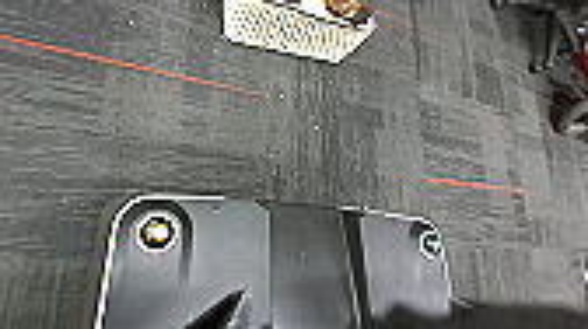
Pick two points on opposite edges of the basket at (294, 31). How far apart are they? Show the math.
Physical size ≈ 40.5 cm
Edge pixels: (225, 31), (372, 31)
Size in the image = 372 - 225 = 147 px
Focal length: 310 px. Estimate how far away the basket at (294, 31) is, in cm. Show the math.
Distance = focal length · physical size / size in the image = 310 · 40.5 / 147 = 85.4 cm
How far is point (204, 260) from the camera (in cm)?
45.0
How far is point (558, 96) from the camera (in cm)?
180.4
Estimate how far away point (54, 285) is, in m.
0.582
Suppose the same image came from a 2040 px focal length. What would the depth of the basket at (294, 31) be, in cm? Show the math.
Distance = focal length · physical size / size in the image = 2040 · 40.5 / 147 = 562.0 cm
